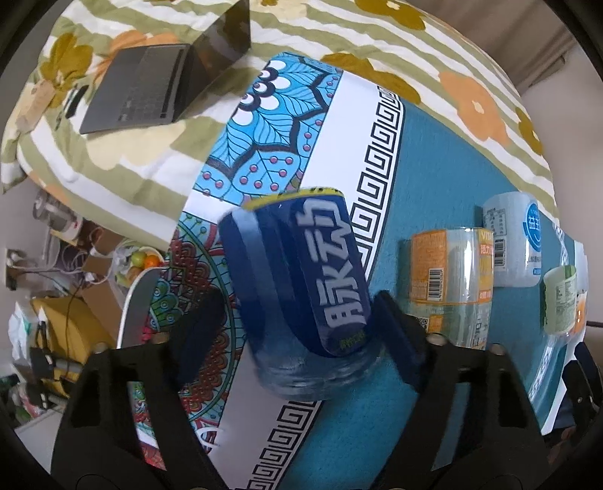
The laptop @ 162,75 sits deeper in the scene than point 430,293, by 24.1 cm.
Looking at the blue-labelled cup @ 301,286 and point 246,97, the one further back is point 246,97.
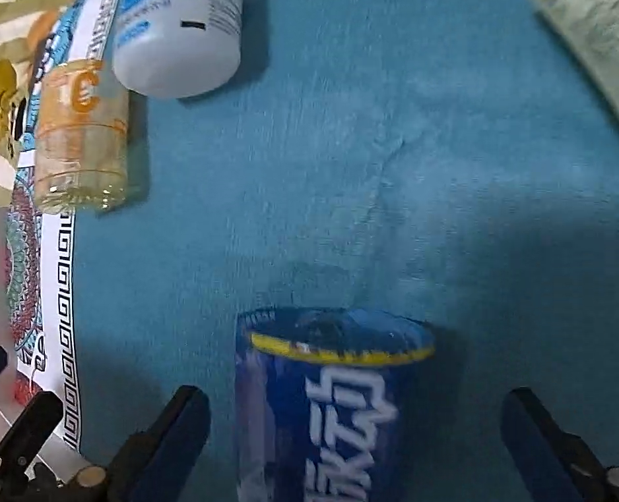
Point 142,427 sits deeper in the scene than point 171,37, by 8.6 cm.
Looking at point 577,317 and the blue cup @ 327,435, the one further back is point 577,317.
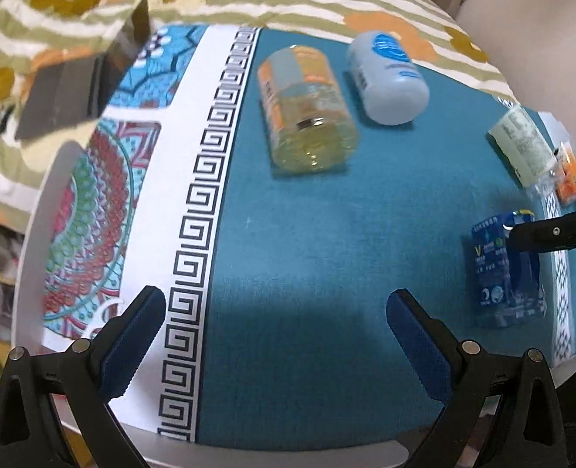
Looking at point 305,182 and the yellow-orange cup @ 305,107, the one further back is point 305,182.
